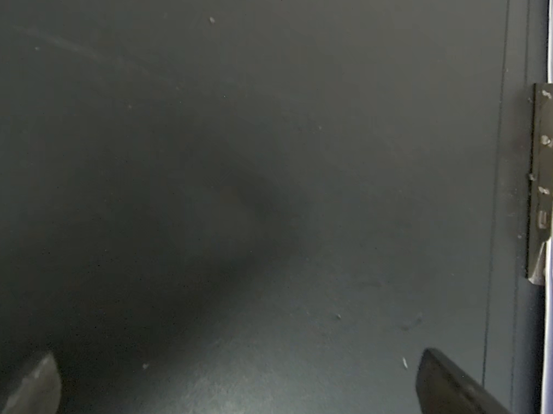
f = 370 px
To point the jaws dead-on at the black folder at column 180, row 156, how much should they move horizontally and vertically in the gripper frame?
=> 1.6 cm to the left, then 3.7 cm up.
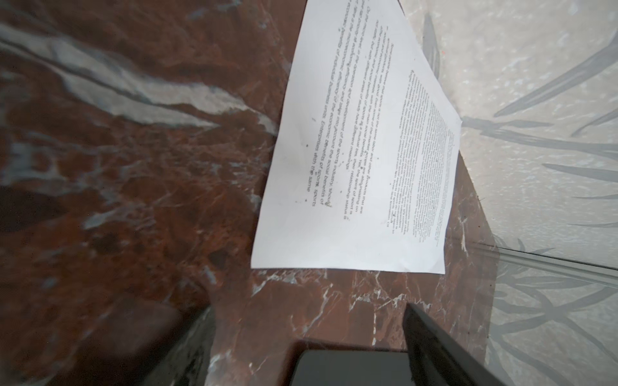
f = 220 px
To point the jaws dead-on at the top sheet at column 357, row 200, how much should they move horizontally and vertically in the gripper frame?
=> 3.9 cm to the right, then 0.9 cm up.
